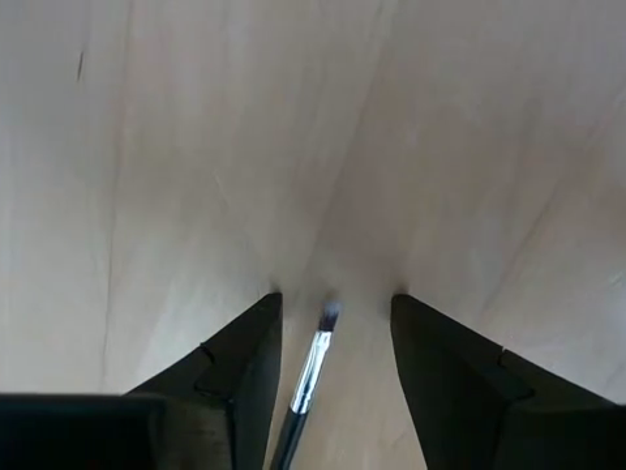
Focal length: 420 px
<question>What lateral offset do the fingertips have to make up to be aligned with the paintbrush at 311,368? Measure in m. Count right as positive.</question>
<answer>-0.006</answer>
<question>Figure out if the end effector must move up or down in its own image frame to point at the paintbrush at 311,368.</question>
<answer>down</answer>
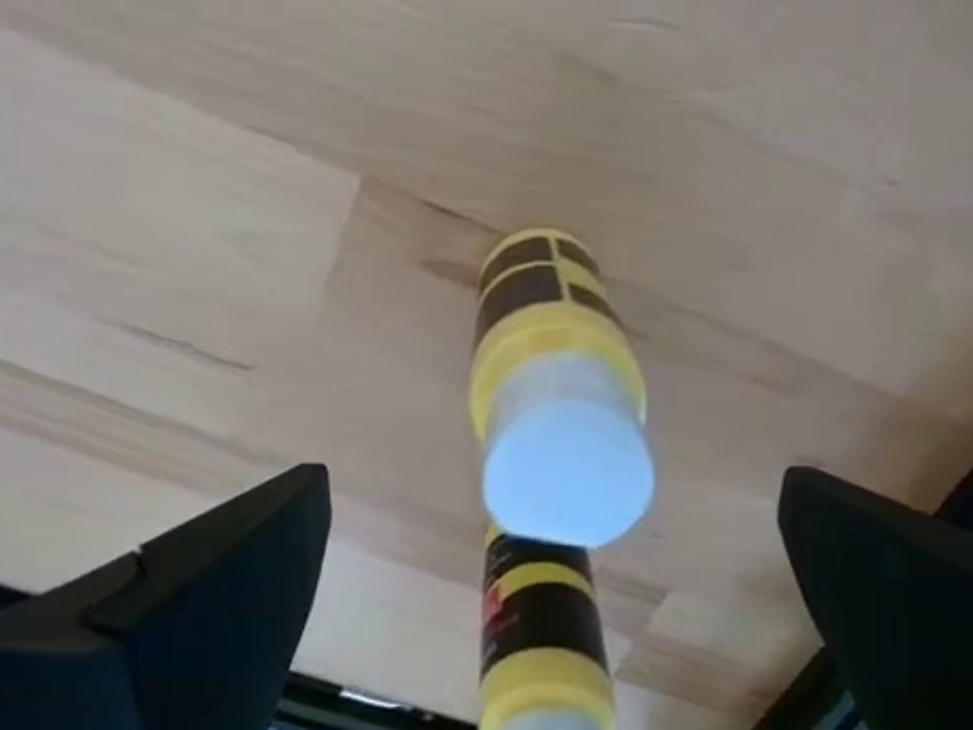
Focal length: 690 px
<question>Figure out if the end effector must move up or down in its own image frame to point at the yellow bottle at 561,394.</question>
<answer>up</answer>
